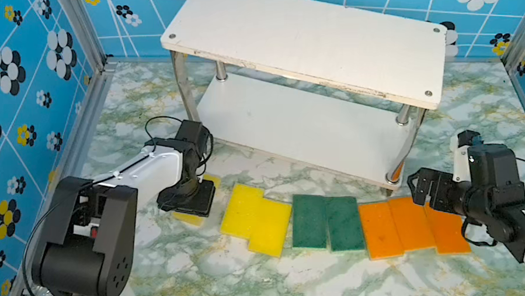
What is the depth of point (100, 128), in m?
1.09
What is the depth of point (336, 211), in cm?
92.2
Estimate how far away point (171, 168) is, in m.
0.66
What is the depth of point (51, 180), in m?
1.03
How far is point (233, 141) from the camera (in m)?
0.97
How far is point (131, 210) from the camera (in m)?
0.50
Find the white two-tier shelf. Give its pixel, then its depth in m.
(346, 102), 1.059 m
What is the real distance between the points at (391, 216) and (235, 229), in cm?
33.3
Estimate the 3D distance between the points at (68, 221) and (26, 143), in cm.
54.9
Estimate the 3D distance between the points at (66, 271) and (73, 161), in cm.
63.7
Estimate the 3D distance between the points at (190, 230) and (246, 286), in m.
0.17
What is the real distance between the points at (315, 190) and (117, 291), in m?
0.56
